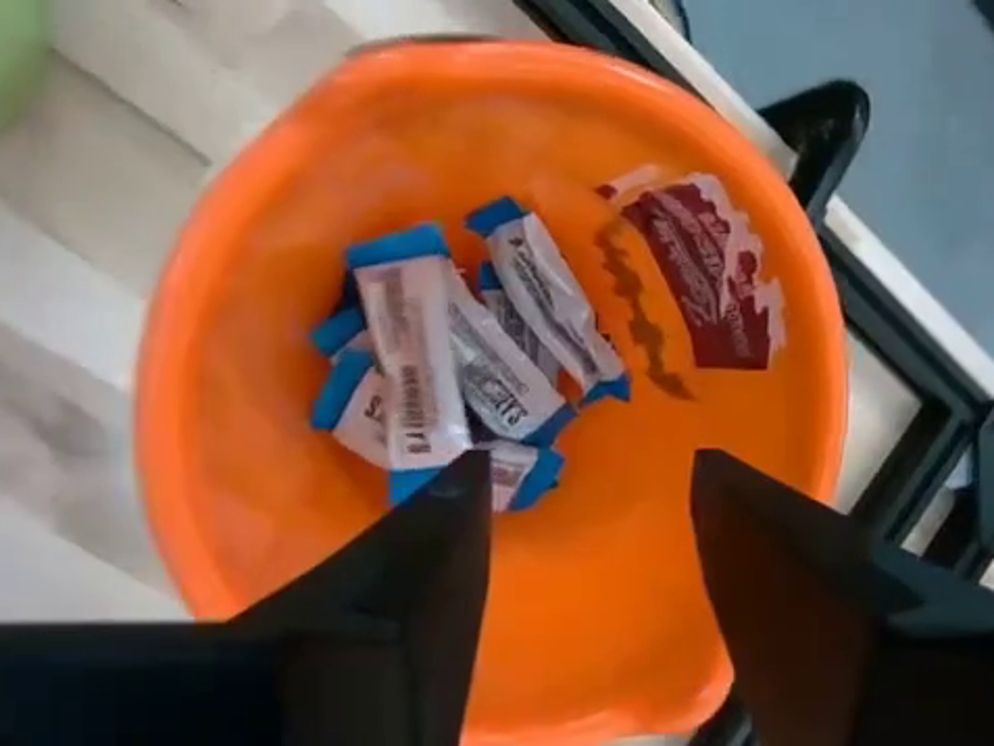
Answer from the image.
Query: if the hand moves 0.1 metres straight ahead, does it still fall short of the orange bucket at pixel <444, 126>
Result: no
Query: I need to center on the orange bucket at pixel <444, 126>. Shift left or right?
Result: Pretty sure it's left.
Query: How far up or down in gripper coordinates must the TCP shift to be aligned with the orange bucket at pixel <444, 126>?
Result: It's 0.054 metres up in the gripper's frame.
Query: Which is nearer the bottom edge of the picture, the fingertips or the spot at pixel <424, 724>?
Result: The spot at pixel <424, 724> is closer to the bottom edge than the fingertips.
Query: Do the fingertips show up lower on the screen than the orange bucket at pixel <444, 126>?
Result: Yes.
